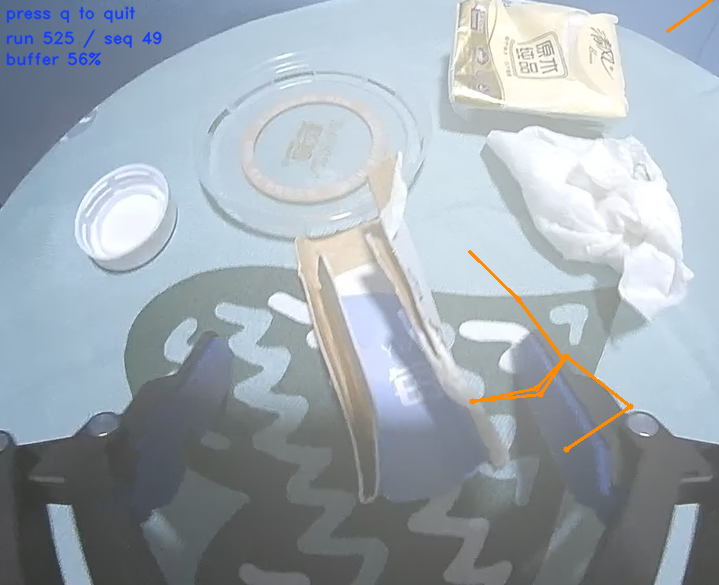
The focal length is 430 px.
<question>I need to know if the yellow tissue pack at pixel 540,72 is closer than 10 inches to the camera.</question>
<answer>yes</answer>
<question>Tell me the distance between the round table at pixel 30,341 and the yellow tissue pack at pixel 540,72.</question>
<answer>roughly 8.7 inches</answer>
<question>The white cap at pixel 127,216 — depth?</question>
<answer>It's roughly 5.4 inches from the lens.</answer>
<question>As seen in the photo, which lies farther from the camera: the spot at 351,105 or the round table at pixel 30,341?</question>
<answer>The spot at 351,105 is farther.</answer>
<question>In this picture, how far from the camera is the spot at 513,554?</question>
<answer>Looks like 3.8 inches.</answer>
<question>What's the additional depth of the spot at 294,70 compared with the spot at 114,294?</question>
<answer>Approximately 1.7 inches.</answer>
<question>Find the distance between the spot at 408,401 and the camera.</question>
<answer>It's roughly 4.6 inches from the lens.</answer>
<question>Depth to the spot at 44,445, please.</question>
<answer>Estimated at 2.7 inches.</answer>
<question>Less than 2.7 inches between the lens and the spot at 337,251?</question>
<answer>no</answer>
